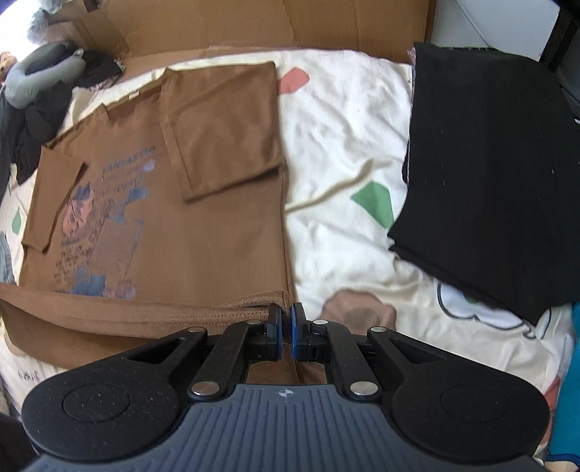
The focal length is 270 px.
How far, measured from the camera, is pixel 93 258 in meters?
0.311

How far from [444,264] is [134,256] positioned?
34.0cm

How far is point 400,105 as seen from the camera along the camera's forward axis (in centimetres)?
30.9

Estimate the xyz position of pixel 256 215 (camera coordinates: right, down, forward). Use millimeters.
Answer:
(-34, -34, 289)

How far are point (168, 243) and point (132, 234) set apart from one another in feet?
0.214

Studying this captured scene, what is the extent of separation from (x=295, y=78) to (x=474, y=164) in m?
0.292

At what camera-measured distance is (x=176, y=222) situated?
0.999ft

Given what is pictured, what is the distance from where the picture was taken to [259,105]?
0.341 metres

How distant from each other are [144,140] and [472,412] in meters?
0.468

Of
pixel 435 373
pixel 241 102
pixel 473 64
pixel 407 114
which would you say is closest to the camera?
pixel 435 373

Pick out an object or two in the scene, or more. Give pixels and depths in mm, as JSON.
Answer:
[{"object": "folded black cloth", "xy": [486, 163], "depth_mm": 191}, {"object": "bed sheet", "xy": [344, 145], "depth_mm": 305}, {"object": "brown T-shirt", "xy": [203, 232], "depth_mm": 294}]

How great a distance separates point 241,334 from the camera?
0.088 m

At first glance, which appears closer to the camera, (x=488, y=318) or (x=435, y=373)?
(x=435, y=373)

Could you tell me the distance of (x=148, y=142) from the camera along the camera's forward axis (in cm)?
36.0

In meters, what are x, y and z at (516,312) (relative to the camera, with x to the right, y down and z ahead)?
(0.230, 0.067, 0.195)

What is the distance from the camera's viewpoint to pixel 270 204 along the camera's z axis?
29.1 centimetres

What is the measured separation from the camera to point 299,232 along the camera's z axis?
277 millimetres

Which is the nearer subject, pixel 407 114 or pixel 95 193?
pixel 407 114
